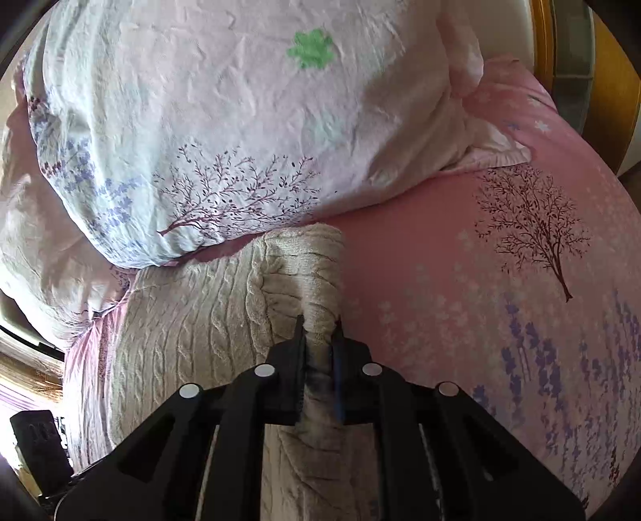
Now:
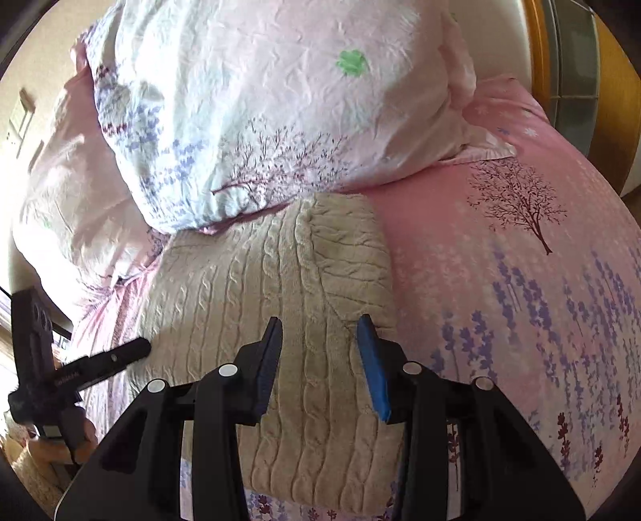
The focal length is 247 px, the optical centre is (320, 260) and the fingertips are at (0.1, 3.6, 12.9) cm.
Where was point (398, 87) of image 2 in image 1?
[383, 80]
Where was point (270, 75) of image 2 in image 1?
[196, 82]
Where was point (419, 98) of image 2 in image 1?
[411, 93]
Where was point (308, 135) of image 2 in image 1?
[258, 160]
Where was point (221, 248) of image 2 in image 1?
[178, 292]
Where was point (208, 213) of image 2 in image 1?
[163, 252]
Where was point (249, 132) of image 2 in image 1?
[183, 162]
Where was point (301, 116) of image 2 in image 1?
[245, 135]
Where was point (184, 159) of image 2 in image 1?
[121, 200]
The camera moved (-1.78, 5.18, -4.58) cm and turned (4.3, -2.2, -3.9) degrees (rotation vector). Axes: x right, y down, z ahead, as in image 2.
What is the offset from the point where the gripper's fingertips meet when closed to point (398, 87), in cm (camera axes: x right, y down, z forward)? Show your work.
Match in image 1: (383, 80)
Lens distortion: too large to triangulate
Depth by eye: about 15.6 cm
Right of the camera: about 6.3 cm
Down from the camera: about -13.8 cm
Offset = (right, down, depth) - fingertips = (6.3, -13.8, 15.6) - (0.1, 3.6, 12.9) = (6.2, -17.4, 2.7) cm
Between the fingers? no
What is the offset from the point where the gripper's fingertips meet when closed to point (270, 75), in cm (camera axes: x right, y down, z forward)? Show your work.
Match in image 1: (196, 82)
Lens distortion: too large to triangulate
Depth by eye: about 14.9 cm
Right of the camera: about -3.8 cm
Down from the camera: about -14.3 cm
Offset = (right, down, depth) - fingertips = (-3.8, -14.3, 14.9) - (0.1, 3.6, 12.9) = (-3.9, -17.9, 2.0) cm
Between the fingers? no
